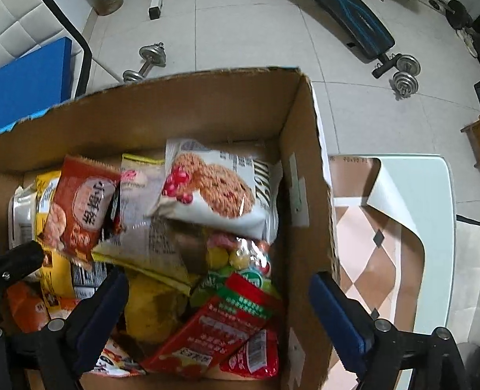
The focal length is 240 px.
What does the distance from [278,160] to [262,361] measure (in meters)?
0.17

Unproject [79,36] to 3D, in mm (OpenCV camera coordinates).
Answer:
(-514, -543, 552)

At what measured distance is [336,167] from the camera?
0.707 feet

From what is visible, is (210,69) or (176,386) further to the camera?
(176,386)

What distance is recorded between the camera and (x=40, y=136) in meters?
0.14

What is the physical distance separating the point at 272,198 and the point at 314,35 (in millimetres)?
1234

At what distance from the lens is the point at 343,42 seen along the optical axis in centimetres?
100.9

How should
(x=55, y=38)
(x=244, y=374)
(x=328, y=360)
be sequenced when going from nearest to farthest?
(x=328, y=360) → (x=244, y=374) → (x=55, y=38)

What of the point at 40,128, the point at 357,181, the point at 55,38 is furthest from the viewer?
the point at 55,38

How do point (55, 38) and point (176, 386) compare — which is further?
point (55, 38)

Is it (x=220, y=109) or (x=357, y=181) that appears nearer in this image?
(x=220, y=109)

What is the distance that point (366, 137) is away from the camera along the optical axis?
94.5 cm

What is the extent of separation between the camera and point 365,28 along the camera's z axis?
0.89 metres

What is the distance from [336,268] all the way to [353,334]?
38 mm

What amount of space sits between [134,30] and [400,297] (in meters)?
1.55

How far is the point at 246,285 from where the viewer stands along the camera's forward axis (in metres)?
0.17

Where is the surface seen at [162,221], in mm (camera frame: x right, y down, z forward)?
(-51, 17, 155)

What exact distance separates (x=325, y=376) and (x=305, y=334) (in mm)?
39

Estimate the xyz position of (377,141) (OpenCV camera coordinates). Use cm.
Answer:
(61.4, -24.1, 94.2)

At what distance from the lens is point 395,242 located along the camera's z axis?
0.21 m

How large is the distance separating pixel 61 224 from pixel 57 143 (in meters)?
0.07

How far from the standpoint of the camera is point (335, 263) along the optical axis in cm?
10.4

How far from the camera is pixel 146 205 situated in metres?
0.16
